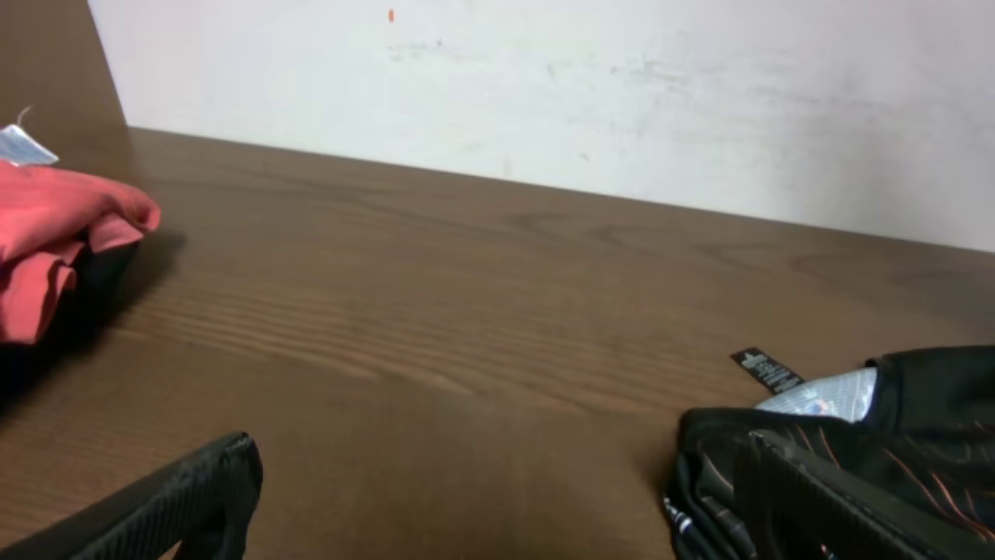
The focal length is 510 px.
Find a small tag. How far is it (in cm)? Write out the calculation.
Position in the image: (762, 366)
Endpoints: (745, 350), (790, 388)
Apparent size = sqrt((790 - 745)^2 + (388 - 350)^2) = 59 px
True size ≈ 4.1 cm
Depth = focal length * true size / apparent size = 510 * 4.1 / 59 = 35.4 cm
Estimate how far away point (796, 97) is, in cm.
52.7
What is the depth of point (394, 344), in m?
0.359
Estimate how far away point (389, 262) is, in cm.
44.6
